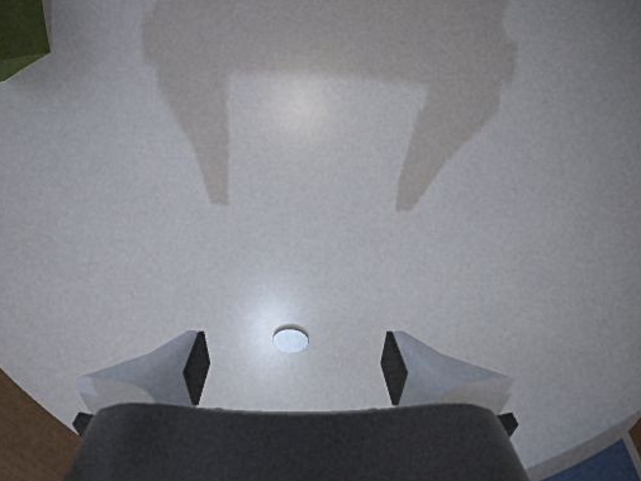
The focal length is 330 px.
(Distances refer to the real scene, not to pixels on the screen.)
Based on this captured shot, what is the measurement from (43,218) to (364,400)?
227 millimetres

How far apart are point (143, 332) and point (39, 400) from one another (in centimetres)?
22.3

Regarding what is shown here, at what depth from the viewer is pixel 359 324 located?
0.17m

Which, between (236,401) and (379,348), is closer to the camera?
(379,348)

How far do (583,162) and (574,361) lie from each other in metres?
0.19

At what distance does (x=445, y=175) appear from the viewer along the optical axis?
12.7 centimetres

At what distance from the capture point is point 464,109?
113mm

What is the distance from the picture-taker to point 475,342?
18.2cm

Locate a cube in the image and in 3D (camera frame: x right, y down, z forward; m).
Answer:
[9, 47], at (-0.105, -0.071, 0.064)

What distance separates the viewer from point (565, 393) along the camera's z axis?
0.24m

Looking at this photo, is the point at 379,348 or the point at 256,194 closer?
the point at 256,194

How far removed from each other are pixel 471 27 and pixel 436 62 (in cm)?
2.1

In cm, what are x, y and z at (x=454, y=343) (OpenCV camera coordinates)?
(8.1, 6.1, 18.1)

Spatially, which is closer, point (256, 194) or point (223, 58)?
point (223, 58)

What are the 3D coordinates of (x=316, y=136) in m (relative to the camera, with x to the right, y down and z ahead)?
(-0.001, -0.039, 0.118)

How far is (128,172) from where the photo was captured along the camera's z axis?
119mm

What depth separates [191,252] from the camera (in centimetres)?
14.1

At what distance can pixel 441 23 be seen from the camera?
0.315ft

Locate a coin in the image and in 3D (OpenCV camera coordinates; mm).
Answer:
[290,339], at (-16, 53, 169)
